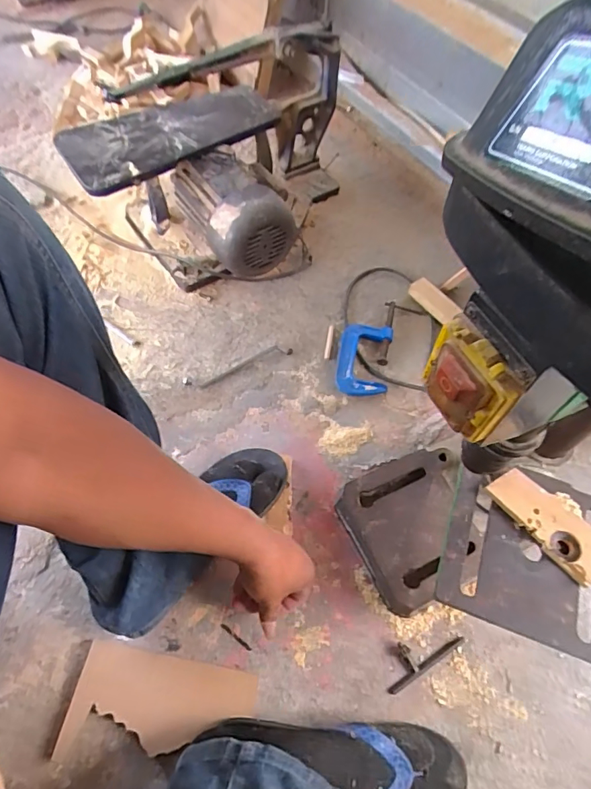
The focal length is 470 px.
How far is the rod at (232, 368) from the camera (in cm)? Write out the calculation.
Opposite edges: (185, 386), (290, 348)
True size ≈ 18.1 cm
Size in the image = √((290 - 185)² + (386 - 348)²) = 112 px
Distance = focal length · true size / size in the image = 470 · 18.1 / 112 = 76.0 cm
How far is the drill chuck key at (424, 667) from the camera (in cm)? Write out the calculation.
Opposite edges: (387, 692), (463, 636)
True size ≈ 11.4 cm
Size in the image = √((463 - 387)² + (692 - 636)²) = 94 px
Distance = focal length · true size / size in the image = 470 · 11.4 / 94 = 57.0 cm
